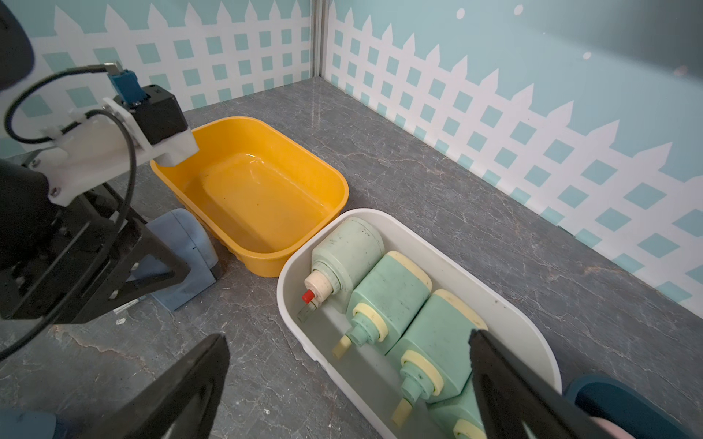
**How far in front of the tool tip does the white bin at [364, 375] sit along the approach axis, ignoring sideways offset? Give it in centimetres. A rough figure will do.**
9

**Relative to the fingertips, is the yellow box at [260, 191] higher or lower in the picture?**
higher

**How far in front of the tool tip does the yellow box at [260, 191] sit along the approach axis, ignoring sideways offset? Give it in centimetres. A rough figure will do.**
29

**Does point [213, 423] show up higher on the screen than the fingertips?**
no

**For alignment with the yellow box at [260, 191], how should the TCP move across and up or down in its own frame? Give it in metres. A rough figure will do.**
left 0.14, then down 0.05

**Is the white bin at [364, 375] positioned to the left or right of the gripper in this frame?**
right

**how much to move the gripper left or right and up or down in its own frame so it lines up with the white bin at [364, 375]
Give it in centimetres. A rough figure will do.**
right 2, then down 16

